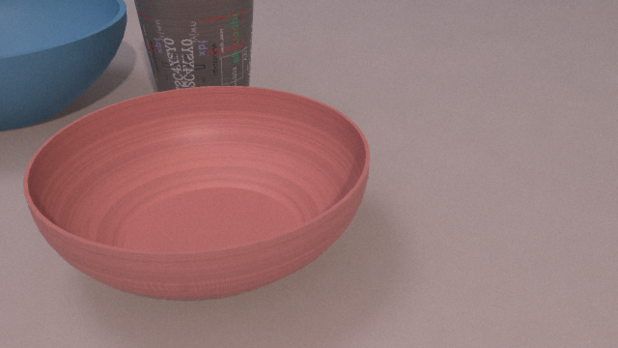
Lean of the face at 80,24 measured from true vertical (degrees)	33°
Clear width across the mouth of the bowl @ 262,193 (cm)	16 cm
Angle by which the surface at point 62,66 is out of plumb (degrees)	21°
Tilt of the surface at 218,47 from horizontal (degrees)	84°
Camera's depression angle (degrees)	31°
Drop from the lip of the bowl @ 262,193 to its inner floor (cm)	5 cm
